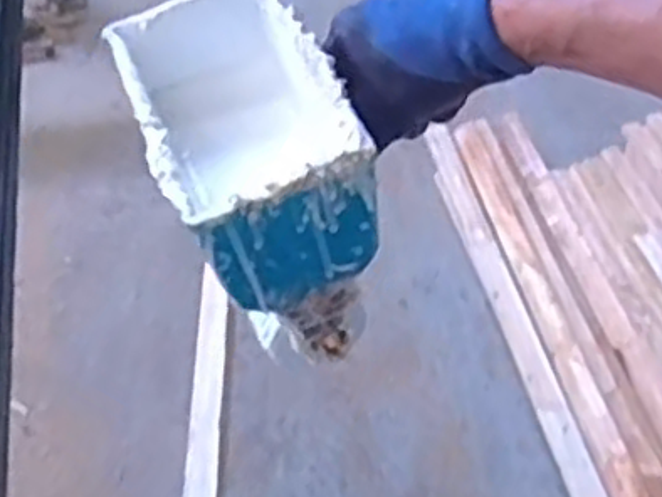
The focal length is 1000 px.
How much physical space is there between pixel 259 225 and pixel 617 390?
4.482 ft

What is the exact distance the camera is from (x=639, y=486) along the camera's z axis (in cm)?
157.9

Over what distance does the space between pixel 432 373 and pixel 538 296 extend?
0.834 feet

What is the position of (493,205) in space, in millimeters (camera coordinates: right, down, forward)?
(346, -91, 2115)

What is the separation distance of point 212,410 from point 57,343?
1383mm

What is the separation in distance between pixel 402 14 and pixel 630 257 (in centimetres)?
153.8

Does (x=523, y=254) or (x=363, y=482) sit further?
(x=523, y=254)

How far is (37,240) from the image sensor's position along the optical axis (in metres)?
2.06

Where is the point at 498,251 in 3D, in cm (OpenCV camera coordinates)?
(33.8, 0.5, 200.7)

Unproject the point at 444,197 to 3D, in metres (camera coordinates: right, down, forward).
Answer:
(0.249, -0.112, 2.185)

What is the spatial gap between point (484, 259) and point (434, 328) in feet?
0.65

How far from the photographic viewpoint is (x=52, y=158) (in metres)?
2.25

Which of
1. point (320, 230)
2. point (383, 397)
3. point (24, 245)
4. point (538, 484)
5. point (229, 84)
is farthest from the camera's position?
point (24, 245)

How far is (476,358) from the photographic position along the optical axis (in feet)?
6.11

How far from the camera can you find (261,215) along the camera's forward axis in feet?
1.61

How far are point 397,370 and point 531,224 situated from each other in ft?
1.51

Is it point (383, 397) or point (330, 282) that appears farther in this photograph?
point (383, 397)

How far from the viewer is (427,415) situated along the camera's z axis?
1765mm

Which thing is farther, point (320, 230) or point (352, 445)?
point (352, 445)

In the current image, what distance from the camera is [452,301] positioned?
1.98m

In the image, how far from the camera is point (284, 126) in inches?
23.66

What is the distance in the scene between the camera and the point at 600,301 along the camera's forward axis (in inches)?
74.15

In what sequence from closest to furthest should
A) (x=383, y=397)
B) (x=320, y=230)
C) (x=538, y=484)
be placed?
1. (x=320, y=230)
2. (x=538, y=484)
3. (x=383, y=397)
